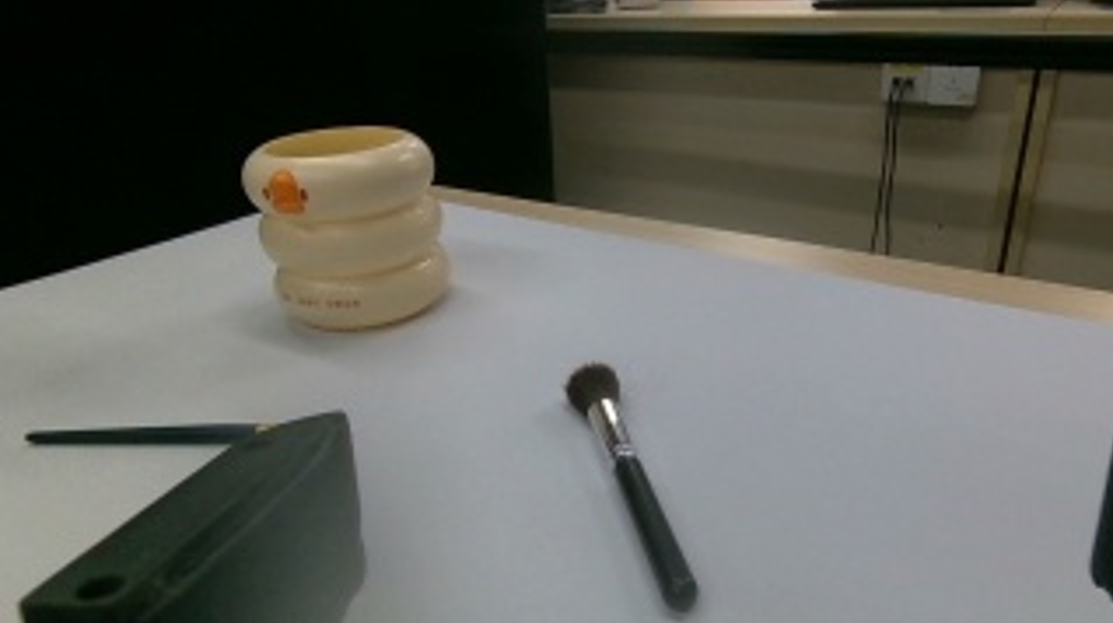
[request] The holder: how wide?
[reply] about 3.8 inches
[request] Which of these is closer to the viewer: the holder or the makeup brush?
[reply] the makeup brush
